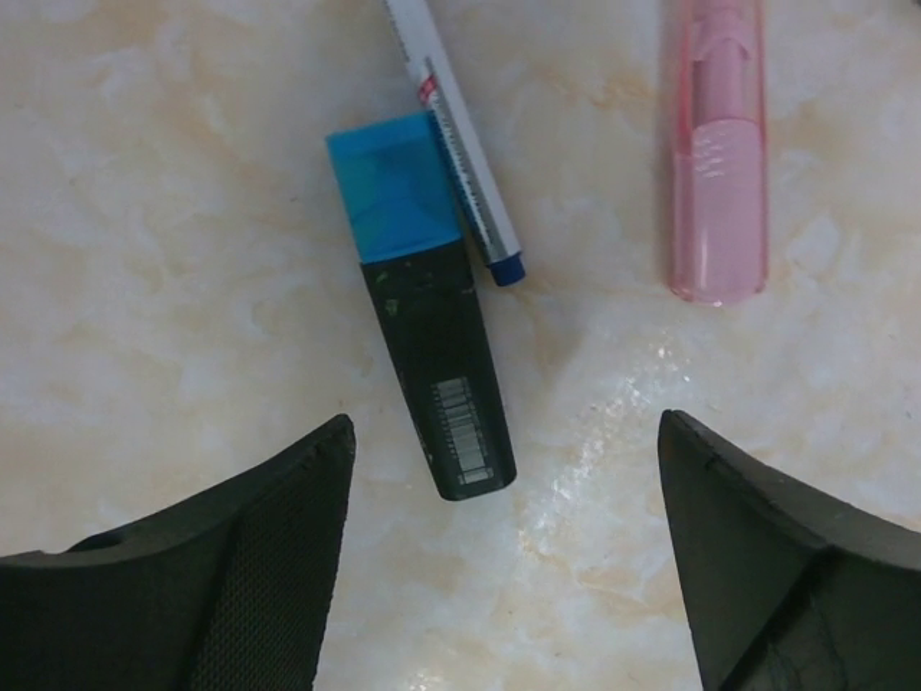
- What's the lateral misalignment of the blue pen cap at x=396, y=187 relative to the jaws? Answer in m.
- It's 0.028 m left.
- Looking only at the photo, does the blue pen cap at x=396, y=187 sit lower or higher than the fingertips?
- The blue pen cap at x=396, y=187 is higher in the photo.
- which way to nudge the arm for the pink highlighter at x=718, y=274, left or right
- Right.
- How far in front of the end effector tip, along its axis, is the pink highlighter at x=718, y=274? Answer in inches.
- 1.7 in more.
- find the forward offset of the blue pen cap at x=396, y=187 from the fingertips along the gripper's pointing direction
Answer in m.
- 0.046 m ahead.
